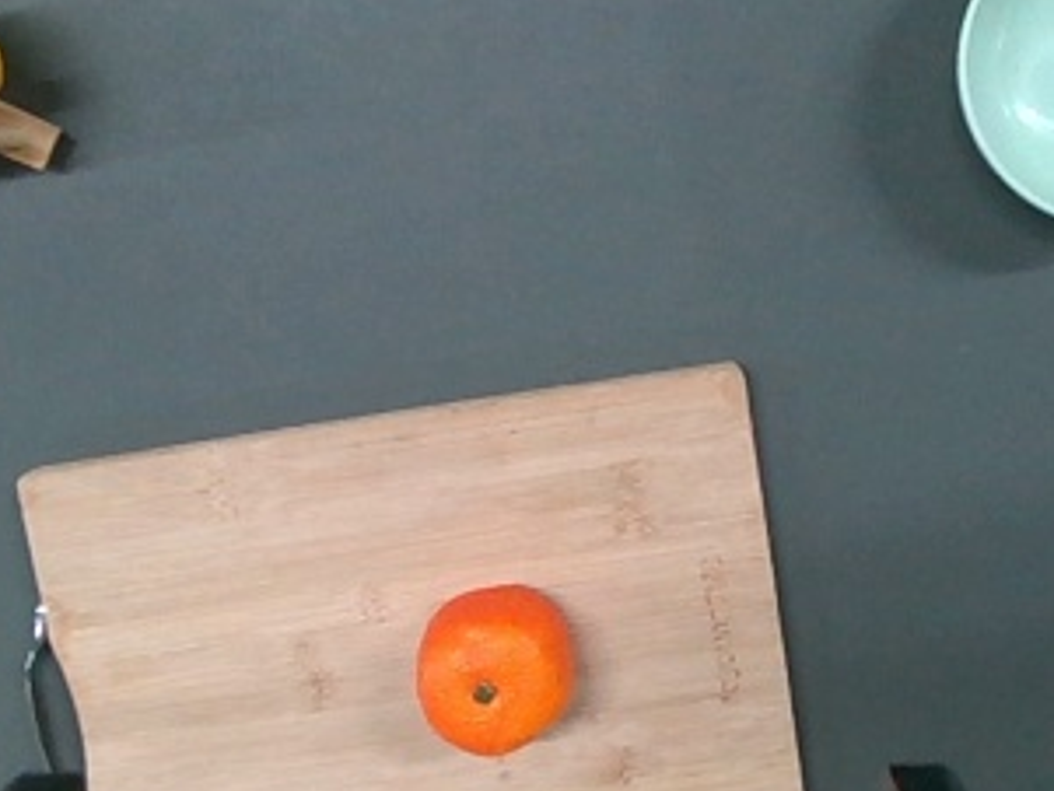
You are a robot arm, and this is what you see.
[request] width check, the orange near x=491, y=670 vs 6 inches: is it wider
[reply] no
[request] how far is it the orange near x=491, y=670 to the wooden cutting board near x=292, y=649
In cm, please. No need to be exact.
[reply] 11 centimetres
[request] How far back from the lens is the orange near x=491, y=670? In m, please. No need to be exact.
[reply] 0.56 metres
